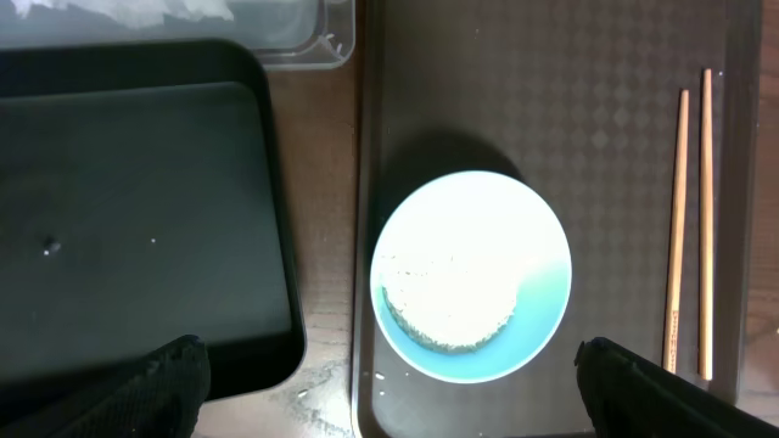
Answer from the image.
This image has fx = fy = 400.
I need to center on the black tray @ column 520, row 89. Shift left or right?
=> right
